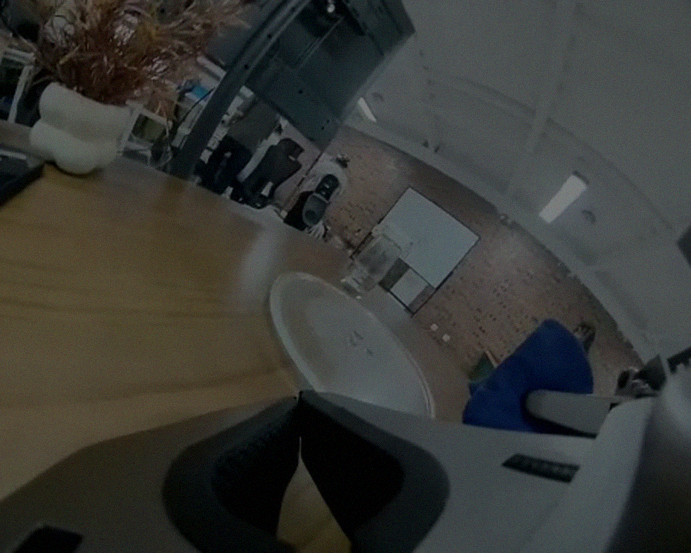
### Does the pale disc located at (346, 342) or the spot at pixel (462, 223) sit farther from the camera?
The spot at pixel (462, 223).

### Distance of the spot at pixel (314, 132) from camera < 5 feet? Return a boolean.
True

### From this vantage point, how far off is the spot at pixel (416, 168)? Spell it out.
Thirteen feet.

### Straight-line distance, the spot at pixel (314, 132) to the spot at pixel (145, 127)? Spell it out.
Ten feet.

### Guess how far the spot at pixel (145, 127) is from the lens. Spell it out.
Six feet.

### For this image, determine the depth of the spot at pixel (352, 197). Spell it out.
Fourteen feet.

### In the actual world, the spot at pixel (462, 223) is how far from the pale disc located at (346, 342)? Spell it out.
Eleven feet.

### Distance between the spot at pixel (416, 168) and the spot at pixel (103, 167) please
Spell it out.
Fourteen feet.

